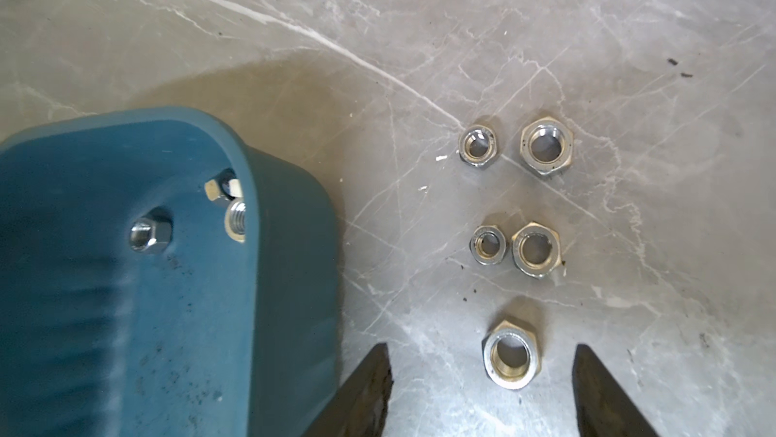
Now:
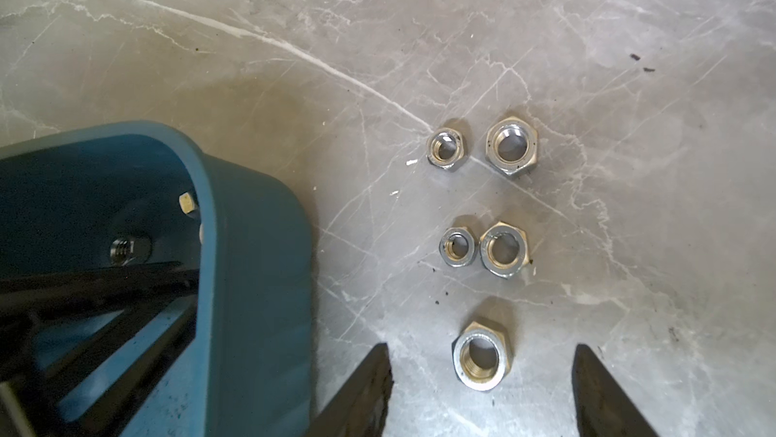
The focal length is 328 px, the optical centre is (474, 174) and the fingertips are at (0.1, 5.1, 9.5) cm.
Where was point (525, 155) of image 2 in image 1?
[561, 156]
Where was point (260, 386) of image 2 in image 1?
[294, 378]
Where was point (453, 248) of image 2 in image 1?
[483, 246]
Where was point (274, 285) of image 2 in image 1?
[307, 277]
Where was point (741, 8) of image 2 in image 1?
out of view
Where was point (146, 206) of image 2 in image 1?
[168, 191]
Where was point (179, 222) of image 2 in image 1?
[202, 209]
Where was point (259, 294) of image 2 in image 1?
[294, 286]
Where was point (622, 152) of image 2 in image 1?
[656, 156]
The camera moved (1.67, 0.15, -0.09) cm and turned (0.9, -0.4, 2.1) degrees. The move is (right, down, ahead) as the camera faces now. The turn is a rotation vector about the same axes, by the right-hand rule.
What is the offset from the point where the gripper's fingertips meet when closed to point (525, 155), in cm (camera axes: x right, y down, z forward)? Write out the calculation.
Same point in image 1: (561, 156)
Lens distortion: small
Without the rotation = (561, 156) rotated by (-0.9, 0.4, -2.1) degrees = (563, 158)
Parallax in x = 563 - 525 = 38 px
Pixels from centre = 563 - 474 = 89 px
Depth = (focal length · move right - pixels from centre · move ahead) / parallax = (328 · 1.67 - 89 · (-0.09)) / 38 = (547.76 - (-8.01)) / 38 = 555.77 / 38 = 14.6 cm
Right of the camera = (x - centre x) · depth / focal length = (525 - 474) · 14.6 / 328 = 2.3 cm
Down from the camera = (y - centre y) · depth / focal length = (155 - 174) · 14.6 / 328 = -0.8 cm
Offset = (right, down, depth) - fingertips = (2.3, -0.8, 14.6) - (0.1, 5.1, 9.5) = (2.2, -5.9, 5.1) cm
Between the fingers? no
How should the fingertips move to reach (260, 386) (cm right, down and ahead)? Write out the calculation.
Same point in image 1: (294, 378)
Lens distortion: small
Without the rotation = (294, 378) rotated by (-0.9, 0.4, -2.1) degrees = (303, 391)
Parallax in x = 303 - 260 = 43 px
Pixels from centre = 303 - 474 = -171 px
Depth = (focal length · move right - pixels from centre · move ahead) / parallax = (328 · 1.67 - (-171) · (-0.09)) / 43 = (547.76 - 15.39) / 43 = 532.37 / 43 = 12.4 cm
Right of the camera ≈ -8.2 cm
Down from the camera ≈ 7.5 cm
Offset = (right, down, depth) - fingertips = (-8.2, 7.5, 12.4) - (0.1, 5.1, 9.5) = (-8.3, 2.4, 2.9) cm
Between the fingers? no
